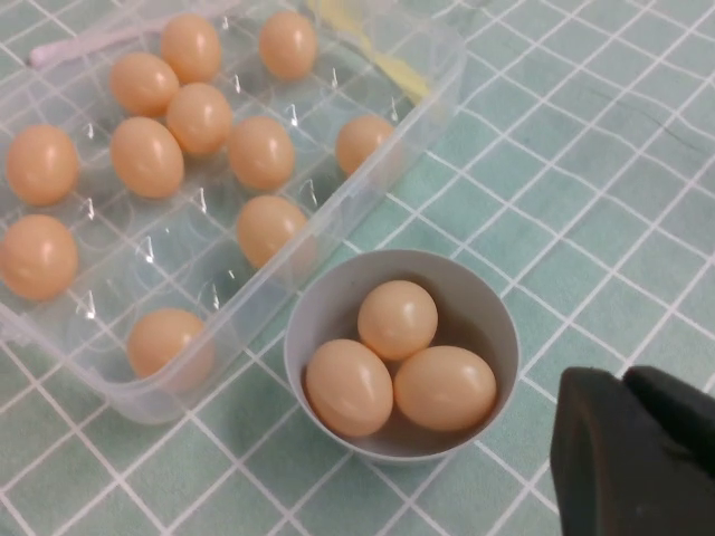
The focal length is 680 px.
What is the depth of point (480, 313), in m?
0.370
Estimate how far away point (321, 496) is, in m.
0.342
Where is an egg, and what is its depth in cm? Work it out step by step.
Pixel: (349, 382)
Endpoints: (349, 340), (349, 436)
Apparent size = 436 - 340 = 96 px
True size: about 4.9 cm
Depth = focal length * true size / apparent size = 680 * 4.9 / 96 = 34.7 cm
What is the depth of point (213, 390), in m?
0.375
